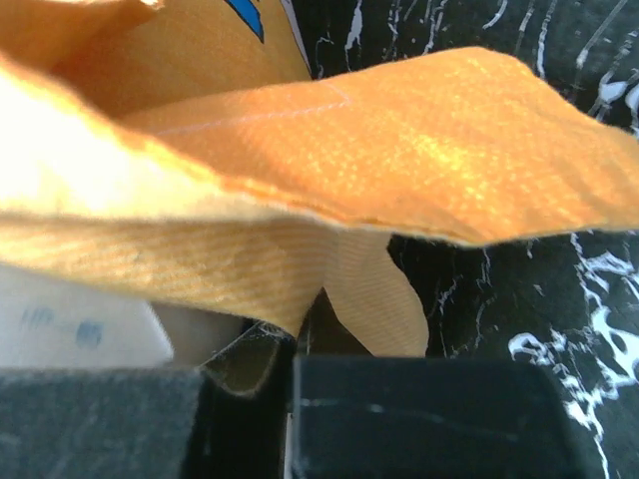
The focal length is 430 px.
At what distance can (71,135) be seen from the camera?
8.1cm

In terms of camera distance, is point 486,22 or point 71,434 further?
point 486,22

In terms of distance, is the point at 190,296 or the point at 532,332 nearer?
the point at 190,296

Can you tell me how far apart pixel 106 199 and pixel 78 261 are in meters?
0.015

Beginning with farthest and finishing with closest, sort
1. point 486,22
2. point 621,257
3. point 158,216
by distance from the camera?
point 486,22 > point 621,257 > point 158,216

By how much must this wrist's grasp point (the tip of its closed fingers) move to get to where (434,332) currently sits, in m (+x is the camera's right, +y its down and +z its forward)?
(0.085, 0.045, 0.145)

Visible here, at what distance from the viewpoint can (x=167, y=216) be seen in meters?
0.087

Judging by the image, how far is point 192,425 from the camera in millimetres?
34

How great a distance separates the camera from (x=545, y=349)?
0.744ft

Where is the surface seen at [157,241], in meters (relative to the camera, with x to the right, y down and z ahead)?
(-0.034, 0.001, 0.092)

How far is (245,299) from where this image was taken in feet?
0.324

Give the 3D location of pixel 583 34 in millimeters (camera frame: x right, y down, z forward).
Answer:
(113, -88, 183)

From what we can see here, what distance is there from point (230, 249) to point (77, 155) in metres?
0.035

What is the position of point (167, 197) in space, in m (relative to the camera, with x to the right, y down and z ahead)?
(-0.029, -0.008, 0.084)

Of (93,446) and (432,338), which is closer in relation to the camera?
(93,446)

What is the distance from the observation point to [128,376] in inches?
1.31

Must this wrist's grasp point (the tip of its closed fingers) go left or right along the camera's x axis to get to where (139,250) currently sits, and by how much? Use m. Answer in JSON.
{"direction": "left", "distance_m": 0.032}

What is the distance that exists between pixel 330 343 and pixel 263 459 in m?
0.033

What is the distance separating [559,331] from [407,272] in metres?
0.108

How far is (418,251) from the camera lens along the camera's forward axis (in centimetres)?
29.1

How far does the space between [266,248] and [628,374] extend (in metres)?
0.191

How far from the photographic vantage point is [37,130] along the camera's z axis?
80 mm

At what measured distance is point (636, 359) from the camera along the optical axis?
0.626ft

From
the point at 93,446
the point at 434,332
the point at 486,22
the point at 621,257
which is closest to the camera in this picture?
the point at 93,446

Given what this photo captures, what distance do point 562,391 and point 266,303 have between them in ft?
0.648

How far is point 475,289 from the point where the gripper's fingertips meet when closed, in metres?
0.148

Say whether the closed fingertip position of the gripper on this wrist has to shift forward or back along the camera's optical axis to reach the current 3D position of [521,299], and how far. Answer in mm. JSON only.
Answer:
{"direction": "forward", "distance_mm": 84}
